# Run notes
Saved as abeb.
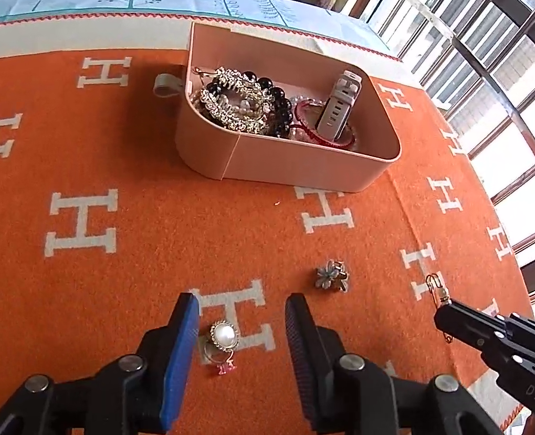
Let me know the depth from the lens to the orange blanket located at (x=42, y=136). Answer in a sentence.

Along the camera's viewing axis, the orange blanket located at (x=42, y=136) is 7.5 in out.

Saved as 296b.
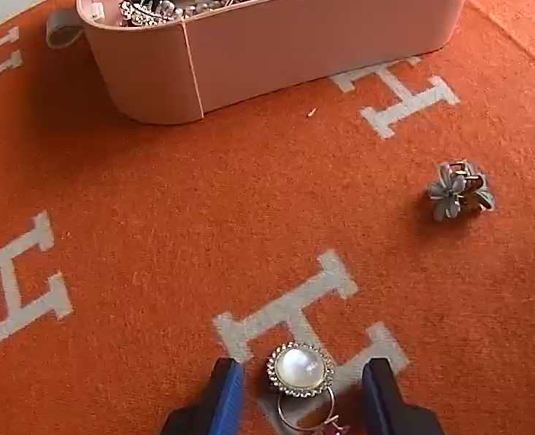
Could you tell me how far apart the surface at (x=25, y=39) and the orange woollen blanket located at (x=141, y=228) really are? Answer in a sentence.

The distance from the surface at (x=25, y=39) to the orange woollen blanket located at (x=141, y=228) is 6.3 in.

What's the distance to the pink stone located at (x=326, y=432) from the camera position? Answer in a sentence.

The depth of the pink stone located at (x=326, y=432) is 4.7 in.

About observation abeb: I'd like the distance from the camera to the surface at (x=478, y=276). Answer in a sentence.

The distance from the camera to the surface at (x=478, y=276) comes out to 11.2 in.

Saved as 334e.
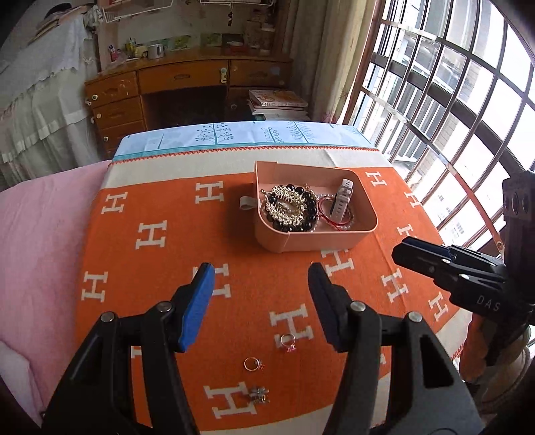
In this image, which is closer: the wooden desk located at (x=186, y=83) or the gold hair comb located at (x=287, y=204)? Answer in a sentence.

From the camera's viewpoint, the closer of the wooden desk located at (x=186, y=83) and the gold hair comb located at (x=287, y=204) is the gold hair comb.

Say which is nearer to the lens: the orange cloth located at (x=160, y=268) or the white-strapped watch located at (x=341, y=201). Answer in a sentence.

In this photo, of the orange cloth located at (x=160, y=268) and the white-strapped watch located at (x=341, y=201), the one closer to the camera is the orange cloth.

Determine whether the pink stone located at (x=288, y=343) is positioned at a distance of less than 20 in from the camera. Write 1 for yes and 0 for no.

1

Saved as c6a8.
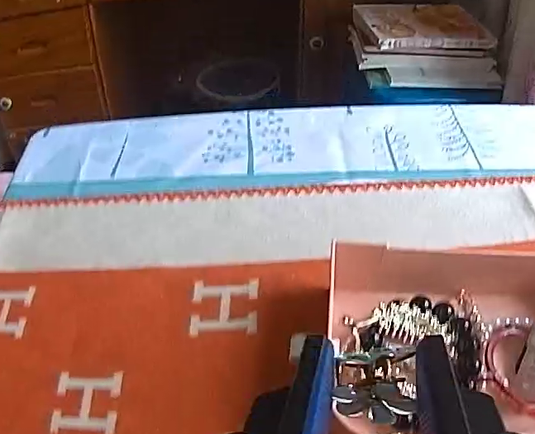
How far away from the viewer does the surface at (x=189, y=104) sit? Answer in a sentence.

In camera coordinates, the surface at (x=189, y=104) has a depth of 55.1 in.

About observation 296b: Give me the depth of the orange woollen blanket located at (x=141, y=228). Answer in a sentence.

From where the picture was taken, the orange woollen blanket located at (x=141, y=228) is about 6.1 in away.

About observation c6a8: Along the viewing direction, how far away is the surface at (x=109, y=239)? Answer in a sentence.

From where the picture was taken, the surface at (x=109, y=239) is about 15.6 in away.

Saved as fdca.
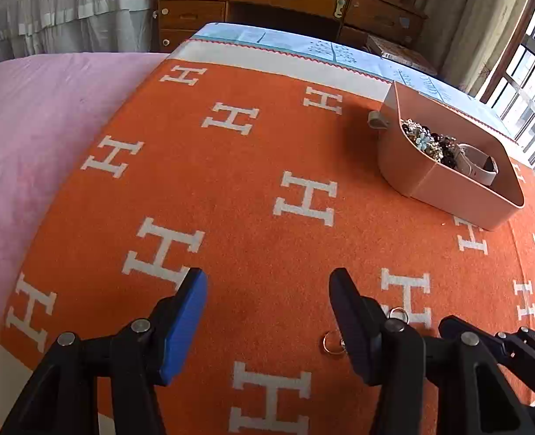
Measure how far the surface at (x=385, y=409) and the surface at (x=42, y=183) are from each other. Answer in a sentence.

A straight line from the surface at (x=385, y=409) to the surface at (x=42, y=183) would be 19.4 in long.

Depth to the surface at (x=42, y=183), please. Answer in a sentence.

In this image, the depth of the surface at (x=42, y=183) is roughly 12.9 in.

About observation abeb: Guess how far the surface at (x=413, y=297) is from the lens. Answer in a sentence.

By my estimate, the surface at (x=413, y=297) is 9.5 in from the camera.

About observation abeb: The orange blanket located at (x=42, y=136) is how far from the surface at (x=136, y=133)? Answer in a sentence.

As the crow flies, the surface at (x=136, y=133) to the orange blanket located at (x=42, y=136) is 3.0 in.

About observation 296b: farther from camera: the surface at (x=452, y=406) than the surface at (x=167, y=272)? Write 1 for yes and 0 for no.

0

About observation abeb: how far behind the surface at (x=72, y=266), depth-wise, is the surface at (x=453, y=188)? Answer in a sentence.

The difference in camera distance, the surface at (x=453, y=188) minus the surface at (x=72, y=266), is 6.9 in.

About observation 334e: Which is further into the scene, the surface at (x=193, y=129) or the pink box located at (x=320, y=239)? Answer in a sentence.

For the surface at (x=193, y=129) versus the pink box located at (x=320, y=239), the deeper object is the surface at (x=193, y=129).

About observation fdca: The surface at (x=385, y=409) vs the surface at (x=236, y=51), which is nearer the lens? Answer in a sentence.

Of the two, the surface at (x=385, y=409) and the surface at (x=236, y=51), the one nearest the camera is the surface at (x=385, y=409).

